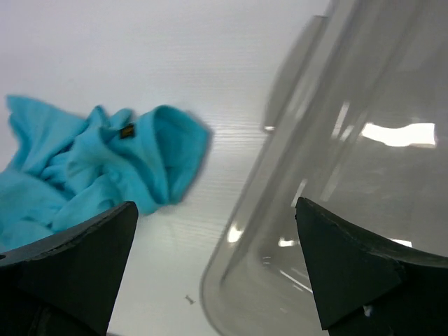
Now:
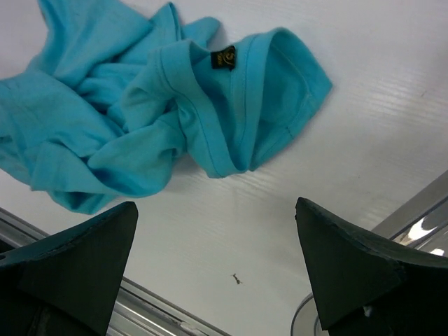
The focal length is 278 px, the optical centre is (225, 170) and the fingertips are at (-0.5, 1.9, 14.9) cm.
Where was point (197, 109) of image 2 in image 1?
[121, 169]
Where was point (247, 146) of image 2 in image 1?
[162, 186]
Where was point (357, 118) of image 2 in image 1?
[232, 149]
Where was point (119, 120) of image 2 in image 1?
[73, 191]
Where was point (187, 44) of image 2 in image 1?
[97, 127]
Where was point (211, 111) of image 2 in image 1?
[129, 167]
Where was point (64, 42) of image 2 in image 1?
[28, 147]
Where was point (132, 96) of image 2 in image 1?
[71, 169]
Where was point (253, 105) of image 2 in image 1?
[154, 157]
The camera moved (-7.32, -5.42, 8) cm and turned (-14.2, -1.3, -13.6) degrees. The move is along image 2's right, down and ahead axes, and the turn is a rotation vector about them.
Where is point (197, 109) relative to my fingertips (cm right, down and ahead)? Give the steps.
Match in image 1: (121, 169)
Lens distortion: small
With the camera's turn undone = (121, 169) rotated by (14.2, 1.3, 13.6) degrees = (135, 75)
Disparity in x = 135 − 197 = -62 px
Pixels from centre = 135 − 225 = -90 px
Depth = (focal length × move right − pixels from centre × move ahead) ÷ disparity = (278 × (-7.32) − (-90) × 8) ÷ (-62) = (-2034.96 − (-720)) ÷ (-62) = -1314.96 ÷ (-62) = 21.2 cm
Right of the camera = (x − centre x) × depth ÷ focal length = (197 − 225) × 21.2 ÷ 278 = -2.1 cm
Down from the camera = (y − centre y) × depth ÷ focal length = (109 − 170) × 21.2 ÷ 278 = -4.7 cm
From the fingertips = (right, down, depth) − fingertips = (-2.1, -4.7, 21.2) − (-0.5, 1.9, 14.9) = (-1.6, -6.6, 6.3) cm
Is that point where the fingertips would close? no
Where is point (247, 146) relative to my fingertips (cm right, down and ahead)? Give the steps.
Match in image 1: (162, 186)
Lens distortion: small
With the camera's turn undone = (162, 186) rotated by (14.2, 1.3, 13.6) degrees = (173, 102)
Disparity in x = 173 − 247 = -74 px
Pixels from centre = 173 − 225 = -52 px
Depth = (focal length × move right − pixels from centre × move ahead) ÷ disparity = (278 × (-7.32) − (-52) × 8) ÷ (-74) = (-2034.96 − (-416)) ÷ (-74) = -1618.96 ÷ (-74) = 21.9 cm
Right of the camera = (x − centre x) × depth ÷ focal length = (247 − 225) × 21.9 ÷ 278 = 1.7 cm
Down from the camera = (y − centre y) × depth ÷ focal length = (146 − 170) × 21.9 ÷ 278 = -1.9 cm
From the fingertips = (right, down, depth) − fingertips = (1.7, -1.9, 21.9) − (-0.5, 1.9, 14.9) = (2.2, -3.8, 7.0) cm
Is that point where the fingertips would close? no
